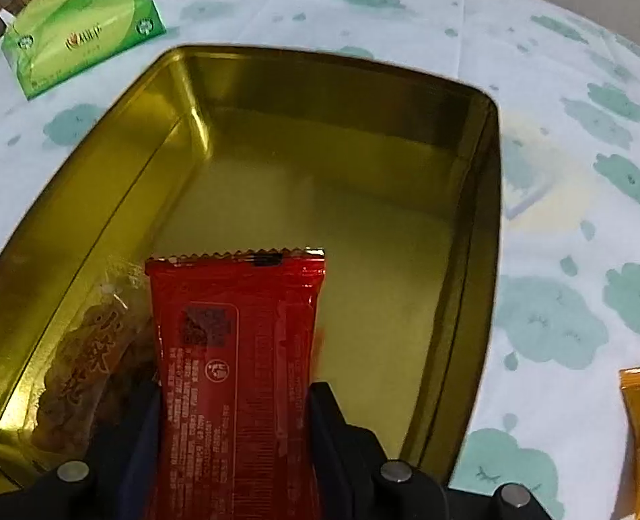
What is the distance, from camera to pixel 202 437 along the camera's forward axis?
100mm

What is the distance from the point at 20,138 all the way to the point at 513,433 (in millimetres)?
357

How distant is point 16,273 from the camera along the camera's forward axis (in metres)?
0.136

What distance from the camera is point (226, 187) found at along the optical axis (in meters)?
0.205

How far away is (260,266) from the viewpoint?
5.20 inches

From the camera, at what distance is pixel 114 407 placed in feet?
0.416

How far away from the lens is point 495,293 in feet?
0.388

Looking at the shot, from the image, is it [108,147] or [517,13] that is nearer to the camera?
[108,147]

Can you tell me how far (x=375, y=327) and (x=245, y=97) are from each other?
0.144 meters

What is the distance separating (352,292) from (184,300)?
7.7 cm

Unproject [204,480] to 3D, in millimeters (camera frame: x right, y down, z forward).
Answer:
(-28, 58, 94)

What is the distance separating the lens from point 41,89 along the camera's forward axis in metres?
0.266

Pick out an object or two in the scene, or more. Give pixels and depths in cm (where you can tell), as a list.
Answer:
- red snack packet (237, 403): 10.7 cm
- clear snack bag (96, 362)
- gold tin (482, 247)

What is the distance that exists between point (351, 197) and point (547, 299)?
108 millimetres

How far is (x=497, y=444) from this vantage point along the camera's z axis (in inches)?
5.61

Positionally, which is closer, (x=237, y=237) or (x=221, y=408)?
(x=221, y=408)

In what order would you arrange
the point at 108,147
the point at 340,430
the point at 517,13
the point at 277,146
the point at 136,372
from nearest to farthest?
the point at 340,430 < the point at 136,372 < the point at 108,147 < the point at 277,146 < the point at 517,13

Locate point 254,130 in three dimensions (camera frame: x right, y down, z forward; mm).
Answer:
(-35, -73, 224)
